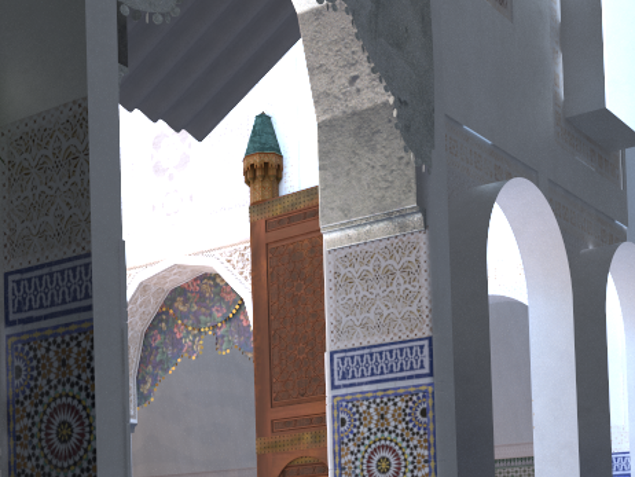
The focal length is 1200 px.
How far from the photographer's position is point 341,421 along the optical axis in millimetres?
2924

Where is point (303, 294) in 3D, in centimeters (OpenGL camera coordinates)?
(-7, -26, -572)

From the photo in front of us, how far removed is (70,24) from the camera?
2.11 metres

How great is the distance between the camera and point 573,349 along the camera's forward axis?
3982mm

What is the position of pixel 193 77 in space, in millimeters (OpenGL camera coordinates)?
(-366, 456, -3688)

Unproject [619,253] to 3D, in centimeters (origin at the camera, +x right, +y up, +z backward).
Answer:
(112, -7, -472)

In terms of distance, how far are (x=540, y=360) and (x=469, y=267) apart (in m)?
0.68

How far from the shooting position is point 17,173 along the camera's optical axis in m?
2.12

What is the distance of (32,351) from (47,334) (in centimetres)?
4

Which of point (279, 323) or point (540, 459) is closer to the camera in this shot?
point (540, 459)

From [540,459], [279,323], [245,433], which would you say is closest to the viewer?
[540,459]

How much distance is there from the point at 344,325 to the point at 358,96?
1.76ft

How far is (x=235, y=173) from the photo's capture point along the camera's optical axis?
620 centimetres

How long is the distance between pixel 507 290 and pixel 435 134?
2393 millimetres

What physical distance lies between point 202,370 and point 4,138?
272 inches

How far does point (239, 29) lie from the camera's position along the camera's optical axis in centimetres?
364

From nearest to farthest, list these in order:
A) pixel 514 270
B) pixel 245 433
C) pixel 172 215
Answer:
pixel 514 270 < pixel 172 215 < pixel 245 433

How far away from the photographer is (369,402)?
9.49ft

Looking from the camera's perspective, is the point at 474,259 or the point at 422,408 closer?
the point at 422,408

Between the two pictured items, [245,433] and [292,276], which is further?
[245,433]

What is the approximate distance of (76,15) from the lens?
2.11 metres

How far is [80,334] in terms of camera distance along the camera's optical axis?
197 centimetres

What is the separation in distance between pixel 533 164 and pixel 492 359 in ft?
11.9
